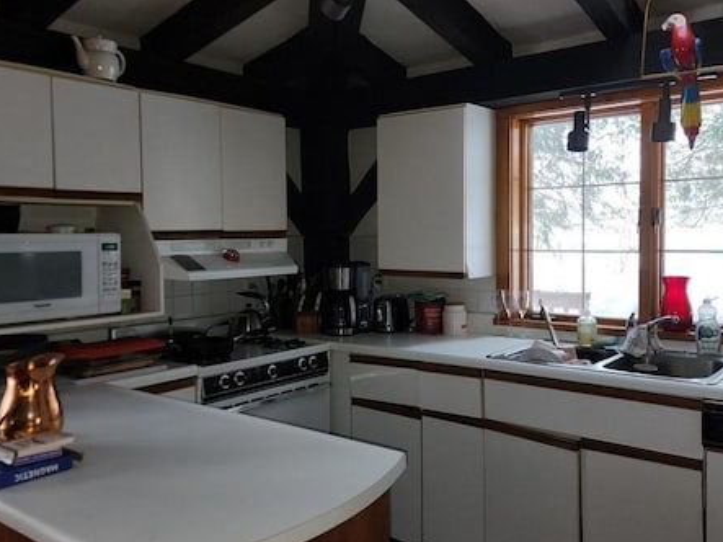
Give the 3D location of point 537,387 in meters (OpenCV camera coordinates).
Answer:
(0.68, 0.45, 2.55)

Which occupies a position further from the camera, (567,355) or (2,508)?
(567,355)

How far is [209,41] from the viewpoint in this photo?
9.88 ft

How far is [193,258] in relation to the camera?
3.01m

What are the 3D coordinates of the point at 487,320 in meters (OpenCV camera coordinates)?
(0.65, 0.26, 3.43)

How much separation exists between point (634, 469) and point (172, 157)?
7.33ft

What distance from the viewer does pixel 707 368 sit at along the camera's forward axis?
259cm

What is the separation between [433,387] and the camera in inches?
113

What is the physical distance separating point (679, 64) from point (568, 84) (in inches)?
20.1

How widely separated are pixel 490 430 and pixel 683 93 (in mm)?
1505

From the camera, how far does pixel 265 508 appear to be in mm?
1357

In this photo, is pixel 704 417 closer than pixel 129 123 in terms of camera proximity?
Yes

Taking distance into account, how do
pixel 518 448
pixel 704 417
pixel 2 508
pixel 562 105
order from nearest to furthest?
pixel 2 508 → pixel 704 417 → pixel 518 448 → pixel 562 105

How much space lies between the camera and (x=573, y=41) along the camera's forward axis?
3.03 metres

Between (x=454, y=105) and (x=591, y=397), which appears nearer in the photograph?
(x=591, y=397)

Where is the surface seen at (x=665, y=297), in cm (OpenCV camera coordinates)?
(133, 12, 287)

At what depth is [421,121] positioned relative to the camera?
10.6 ft

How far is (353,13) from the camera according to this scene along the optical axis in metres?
2.94

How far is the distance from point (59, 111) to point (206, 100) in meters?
0.78

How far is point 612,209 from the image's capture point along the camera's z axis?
3077 mm

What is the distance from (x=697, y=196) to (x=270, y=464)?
2203 mm

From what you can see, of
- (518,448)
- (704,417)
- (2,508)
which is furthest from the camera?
(518,448)

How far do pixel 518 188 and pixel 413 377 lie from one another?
3.76 feet
